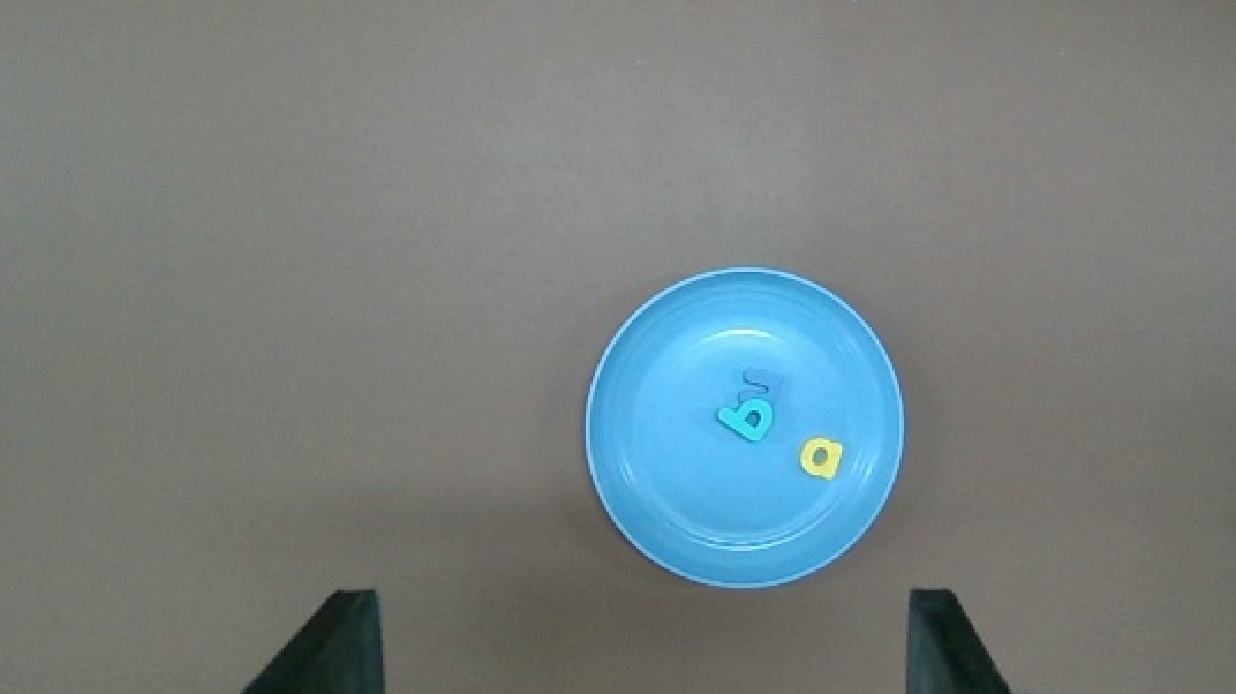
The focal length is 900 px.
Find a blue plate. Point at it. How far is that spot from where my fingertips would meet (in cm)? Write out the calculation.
Where the fingertips would meet: pixel (647, 610), depth ~ 16.4 cm
Blue plate: pixel (745, 395), depth ~ 57.0 cm
Forward = object depth - fingertip depth = 57.0 - 16.4 = 40.6 cm
Right of the fingertips ~ 3.7 cm
Down from the fingertips ~ 1.6 cm
Distance = sqrt(forward**2 + right**2 + down**2) = sqrt(40.6**2 + 3.7**2 + 1.6**2) = 40.8 cm
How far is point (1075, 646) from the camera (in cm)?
58.9
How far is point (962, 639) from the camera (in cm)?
12.9
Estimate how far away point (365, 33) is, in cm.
56.7
